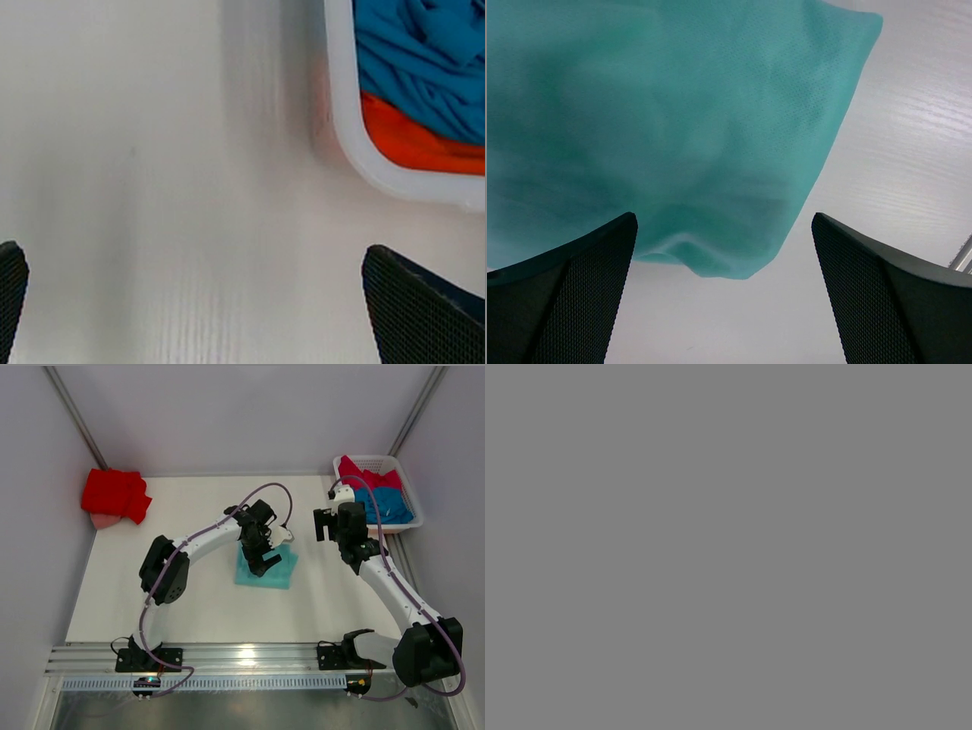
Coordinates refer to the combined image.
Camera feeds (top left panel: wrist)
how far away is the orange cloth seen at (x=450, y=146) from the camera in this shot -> Estimated at 31.5 cm.
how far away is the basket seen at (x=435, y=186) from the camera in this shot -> Estimated at 26.4 cm.
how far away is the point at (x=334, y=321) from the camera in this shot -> Estimated at 34.7 cm.
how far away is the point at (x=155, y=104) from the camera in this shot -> Estimated at 33.9 cm.
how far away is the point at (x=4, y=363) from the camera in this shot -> Estimated at 13.0 cm.
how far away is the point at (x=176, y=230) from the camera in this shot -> Estimated at 32.9 cm.
